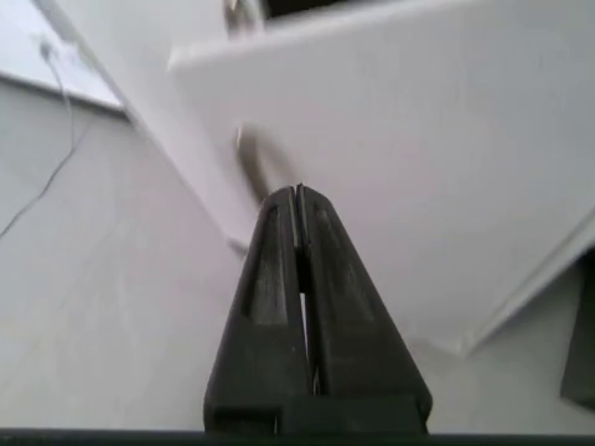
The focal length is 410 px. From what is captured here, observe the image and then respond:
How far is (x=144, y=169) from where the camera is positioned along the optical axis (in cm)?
130.7

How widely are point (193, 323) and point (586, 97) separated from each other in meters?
0.983

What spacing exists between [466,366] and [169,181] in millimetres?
958

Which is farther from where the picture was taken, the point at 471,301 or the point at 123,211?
the point at 123,211

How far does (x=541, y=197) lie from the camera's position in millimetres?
341

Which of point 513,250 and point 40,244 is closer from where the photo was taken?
point 513,250

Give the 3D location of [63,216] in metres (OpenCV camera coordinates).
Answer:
(-0.791, -0.024, 1.307)

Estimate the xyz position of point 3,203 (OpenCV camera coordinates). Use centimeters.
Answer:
(-107.9, -7.1, 139.5)

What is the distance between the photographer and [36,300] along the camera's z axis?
47.21 inches

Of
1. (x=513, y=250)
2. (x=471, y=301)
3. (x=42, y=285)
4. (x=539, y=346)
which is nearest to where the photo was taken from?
(x=513, y=250)

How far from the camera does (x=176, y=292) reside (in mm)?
1104

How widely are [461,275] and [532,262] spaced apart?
87mm

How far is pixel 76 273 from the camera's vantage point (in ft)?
3.955

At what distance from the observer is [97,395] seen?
3.406ft

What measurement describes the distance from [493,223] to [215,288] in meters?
0.826

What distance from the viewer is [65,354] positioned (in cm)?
110.4

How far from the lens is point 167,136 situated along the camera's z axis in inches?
20.70

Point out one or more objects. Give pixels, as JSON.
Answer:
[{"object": "door handle", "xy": [251, 161]}]
